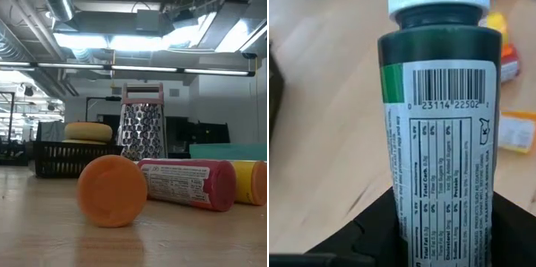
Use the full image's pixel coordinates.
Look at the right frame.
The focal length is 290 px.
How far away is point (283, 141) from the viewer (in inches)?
12.94

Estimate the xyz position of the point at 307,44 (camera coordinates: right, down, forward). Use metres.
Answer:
(-0.131, -0.123, 0.409)

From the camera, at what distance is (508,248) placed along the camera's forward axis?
0.07m

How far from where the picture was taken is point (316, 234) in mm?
262

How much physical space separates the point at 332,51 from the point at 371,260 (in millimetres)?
368

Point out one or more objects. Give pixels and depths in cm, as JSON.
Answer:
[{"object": "dark green bottle", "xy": [440, 136], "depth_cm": 7.4}]

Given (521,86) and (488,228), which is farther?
(521,86)

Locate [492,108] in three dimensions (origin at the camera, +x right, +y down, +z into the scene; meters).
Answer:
(0.024, -0.007, 0.077)

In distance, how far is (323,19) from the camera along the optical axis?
430 millimetres

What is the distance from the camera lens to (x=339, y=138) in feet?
1.02

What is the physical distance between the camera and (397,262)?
0.08 metres

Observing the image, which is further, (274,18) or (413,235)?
(274,18)

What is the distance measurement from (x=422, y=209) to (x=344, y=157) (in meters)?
0.23

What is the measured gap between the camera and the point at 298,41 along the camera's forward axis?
41.8cm

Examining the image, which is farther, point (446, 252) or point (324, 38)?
point (324, 38)

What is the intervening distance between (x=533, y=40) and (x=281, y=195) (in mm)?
312

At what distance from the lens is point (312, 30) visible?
0.42m

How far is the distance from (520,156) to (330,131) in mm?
196
